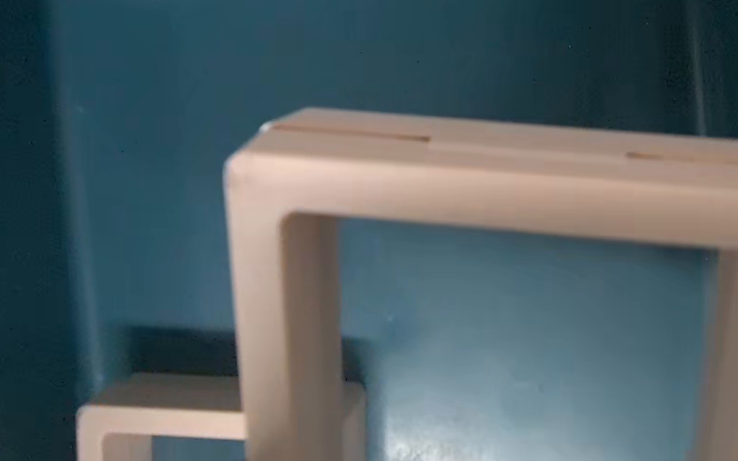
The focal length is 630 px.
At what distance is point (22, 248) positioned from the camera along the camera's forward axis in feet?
0.61

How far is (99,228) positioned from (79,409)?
0.153ft

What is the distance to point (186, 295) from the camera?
19.4 centimetres

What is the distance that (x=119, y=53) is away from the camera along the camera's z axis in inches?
7.43

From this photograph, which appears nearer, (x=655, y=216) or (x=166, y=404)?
(x=655, y=216)

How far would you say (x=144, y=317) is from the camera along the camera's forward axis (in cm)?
19.8

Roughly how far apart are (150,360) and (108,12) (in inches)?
3.59

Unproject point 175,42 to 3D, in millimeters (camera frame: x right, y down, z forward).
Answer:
(-52, -50, 185)

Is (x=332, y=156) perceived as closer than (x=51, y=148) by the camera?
Yes

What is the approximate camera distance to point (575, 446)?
0.17 metres

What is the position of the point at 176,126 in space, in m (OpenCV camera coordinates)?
(-0.051, -0.028, 0.188)

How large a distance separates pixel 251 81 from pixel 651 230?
135 millimetres

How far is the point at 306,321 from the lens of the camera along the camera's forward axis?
9.2 cm

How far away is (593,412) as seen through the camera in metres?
0.16

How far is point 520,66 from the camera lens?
158 millimetres

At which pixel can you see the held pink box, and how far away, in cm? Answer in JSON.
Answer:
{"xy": [520, 373], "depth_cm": 16.7}

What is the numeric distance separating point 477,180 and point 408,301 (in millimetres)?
103

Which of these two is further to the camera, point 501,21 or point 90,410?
point 90,410
